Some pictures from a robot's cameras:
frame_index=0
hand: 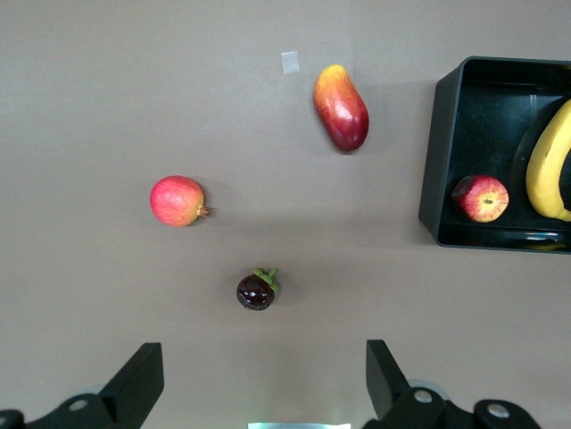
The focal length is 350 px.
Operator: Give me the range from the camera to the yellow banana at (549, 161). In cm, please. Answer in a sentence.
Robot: I'd say 50.0 cm.
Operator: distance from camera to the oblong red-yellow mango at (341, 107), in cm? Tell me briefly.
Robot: Somewhere near 47.4 cm.
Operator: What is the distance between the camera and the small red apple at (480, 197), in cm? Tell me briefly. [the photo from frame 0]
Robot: Somewhere near 48.7 cm.
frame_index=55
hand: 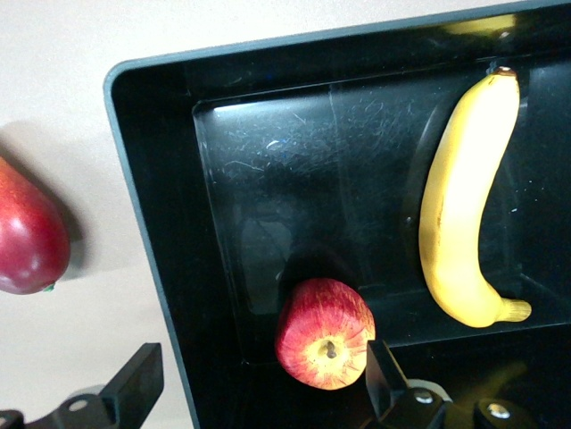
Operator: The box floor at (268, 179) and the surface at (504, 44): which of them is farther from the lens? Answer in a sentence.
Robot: The box floor at (268, 179) is the farther one.
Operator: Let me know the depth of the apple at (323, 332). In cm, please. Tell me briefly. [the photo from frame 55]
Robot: Looks like 22.2 cm.
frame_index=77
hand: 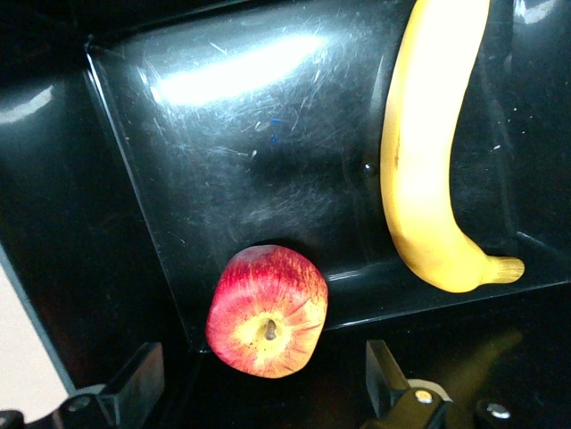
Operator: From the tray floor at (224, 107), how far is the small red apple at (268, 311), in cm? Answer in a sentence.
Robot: I'd say 12.2 cm.
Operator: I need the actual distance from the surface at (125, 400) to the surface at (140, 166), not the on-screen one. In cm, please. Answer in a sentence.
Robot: They're about 14.3 cm apart.
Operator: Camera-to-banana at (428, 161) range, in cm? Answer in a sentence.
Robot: I'd say 18.4 cm.
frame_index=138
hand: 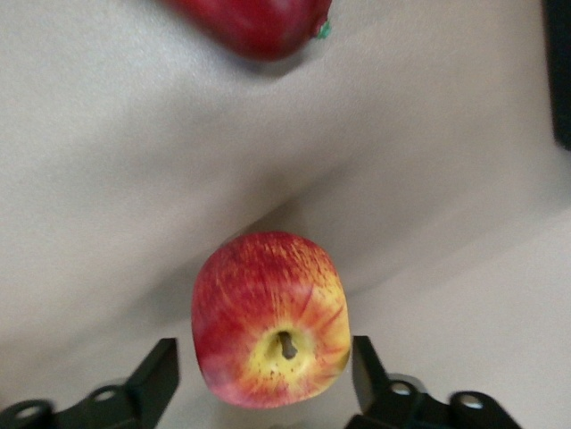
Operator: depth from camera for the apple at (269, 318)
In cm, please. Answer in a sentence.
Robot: It's 12.6 cm away.
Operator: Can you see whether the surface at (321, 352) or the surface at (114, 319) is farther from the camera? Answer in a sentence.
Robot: The surface at (114, 319) is more distant.
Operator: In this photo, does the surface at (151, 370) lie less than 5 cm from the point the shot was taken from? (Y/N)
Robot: N.
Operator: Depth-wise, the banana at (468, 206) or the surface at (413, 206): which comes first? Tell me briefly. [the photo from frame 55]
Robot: Should be the banana at (468, 206).
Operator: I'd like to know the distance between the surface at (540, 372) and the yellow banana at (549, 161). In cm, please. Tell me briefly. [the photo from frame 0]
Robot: Looks like 38.6 cm.
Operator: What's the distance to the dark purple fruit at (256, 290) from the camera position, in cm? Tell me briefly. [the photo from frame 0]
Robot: Somewhere near 54.3 cm.
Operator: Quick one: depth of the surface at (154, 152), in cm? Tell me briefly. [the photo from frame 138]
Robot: Close to 15.7 cm.
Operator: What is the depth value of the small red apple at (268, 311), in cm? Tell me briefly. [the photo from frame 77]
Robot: About 17.9 cm.
